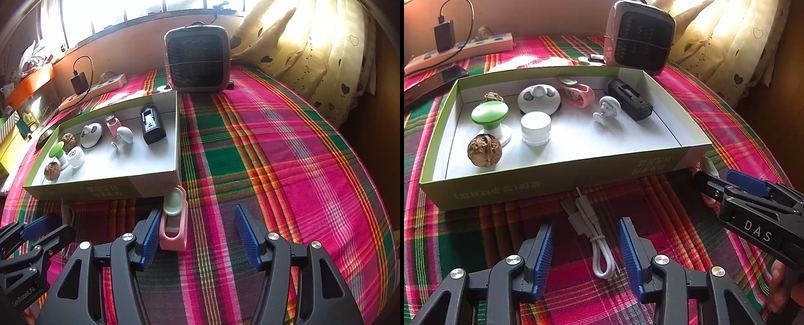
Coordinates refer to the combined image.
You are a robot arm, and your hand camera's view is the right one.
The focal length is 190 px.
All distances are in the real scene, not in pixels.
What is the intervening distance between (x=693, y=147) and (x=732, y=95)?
2.794 ft

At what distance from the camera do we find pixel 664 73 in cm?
38.0

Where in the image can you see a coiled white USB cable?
[595, 236]

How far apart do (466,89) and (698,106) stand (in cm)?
35.7

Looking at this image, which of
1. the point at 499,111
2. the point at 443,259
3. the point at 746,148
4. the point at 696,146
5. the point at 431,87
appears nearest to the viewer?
the point at 443,259

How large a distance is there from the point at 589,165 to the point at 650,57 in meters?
0.266

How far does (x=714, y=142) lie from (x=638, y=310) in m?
0.236

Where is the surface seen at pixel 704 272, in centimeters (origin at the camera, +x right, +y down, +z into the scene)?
(4.8, 5.0, 7.0)

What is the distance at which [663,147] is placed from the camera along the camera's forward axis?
202mm

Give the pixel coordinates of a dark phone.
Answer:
[422,93]

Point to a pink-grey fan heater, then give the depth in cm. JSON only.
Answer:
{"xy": [638, 38], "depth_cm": 26.8}

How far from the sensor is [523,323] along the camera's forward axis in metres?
0.077

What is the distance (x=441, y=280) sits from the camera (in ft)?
0.244

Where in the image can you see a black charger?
(444,37)

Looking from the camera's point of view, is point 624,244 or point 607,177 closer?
point 624,244

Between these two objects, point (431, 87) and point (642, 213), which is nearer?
point (642, 213)

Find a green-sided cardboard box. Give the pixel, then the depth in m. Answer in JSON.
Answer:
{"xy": [538, 185], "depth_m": 0.121}

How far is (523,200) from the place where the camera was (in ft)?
0.424

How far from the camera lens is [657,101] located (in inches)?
9.23

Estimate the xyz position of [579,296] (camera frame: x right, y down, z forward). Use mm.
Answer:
(-13, 81, 97)

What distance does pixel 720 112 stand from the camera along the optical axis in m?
0.331

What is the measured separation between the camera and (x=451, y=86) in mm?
201
